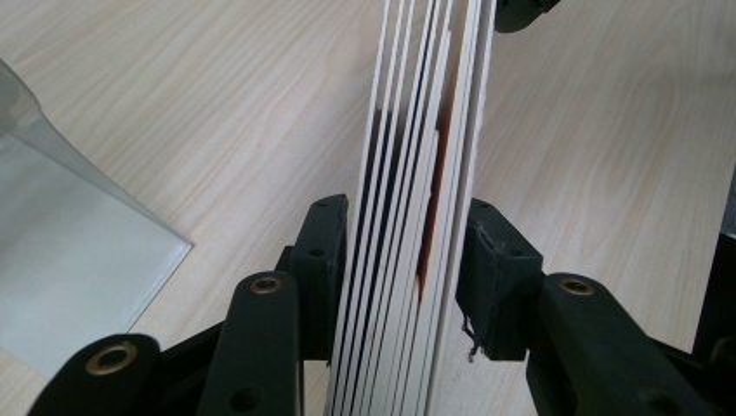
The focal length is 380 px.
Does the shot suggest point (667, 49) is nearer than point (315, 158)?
No

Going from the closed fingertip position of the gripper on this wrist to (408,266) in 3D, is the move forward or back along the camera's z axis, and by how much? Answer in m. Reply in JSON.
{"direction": "back", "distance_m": 0.034}

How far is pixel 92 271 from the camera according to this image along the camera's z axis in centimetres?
19.3

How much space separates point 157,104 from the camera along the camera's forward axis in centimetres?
23.8

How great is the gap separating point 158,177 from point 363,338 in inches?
7.41

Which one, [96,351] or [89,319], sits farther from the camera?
[89,319]

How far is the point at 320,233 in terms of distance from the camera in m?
0.086

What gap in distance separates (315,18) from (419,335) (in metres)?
0.261

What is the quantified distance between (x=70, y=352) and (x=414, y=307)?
0.187 meters

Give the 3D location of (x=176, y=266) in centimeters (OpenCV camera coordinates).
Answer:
(-10.1, 3.0, 19.7)

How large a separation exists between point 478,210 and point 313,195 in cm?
13.5

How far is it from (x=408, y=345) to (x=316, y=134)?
177 millimetres

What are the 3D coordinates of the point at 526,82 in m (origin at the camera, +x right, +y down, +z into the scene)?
(0.110, -0.087, 0.259)

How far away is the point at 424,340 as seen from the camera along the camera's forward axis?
0.078 m

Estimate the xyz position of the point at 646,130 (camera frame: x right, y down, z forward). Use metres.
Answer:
(0.184, -0.051, 0.247)

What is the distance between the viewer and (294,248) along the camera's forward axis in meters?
0.080

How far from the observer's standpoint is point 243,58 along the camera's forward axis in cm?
25.6

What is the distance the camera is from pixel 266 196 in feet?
0.708

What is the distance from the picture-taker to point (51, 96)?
0.777 ft

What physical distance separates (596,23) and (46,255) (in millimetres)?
392

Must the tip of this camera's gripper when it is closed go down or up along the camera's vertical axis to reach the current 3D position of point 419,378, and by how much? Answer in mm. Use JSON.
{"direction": "down", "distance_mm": 28}

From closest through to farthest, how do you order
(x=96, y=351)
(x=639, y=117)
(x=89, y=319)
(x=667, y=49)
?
(x=96, y=351), (x=89, y=319), (x=639, y=117), (x=667, y=49)

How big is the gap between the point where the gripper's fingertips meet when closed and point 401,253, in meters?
0.034

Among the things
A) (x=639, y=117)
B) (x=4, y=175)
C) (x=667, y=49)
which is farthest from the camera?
(x=667, y=49)

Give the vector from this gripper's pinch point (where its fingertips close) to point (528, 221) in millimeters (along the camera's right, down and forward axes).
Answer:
(83, 0, 104)

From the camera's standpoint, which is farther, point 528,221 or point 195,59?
point 195,59

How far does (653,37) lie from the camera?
282 mm
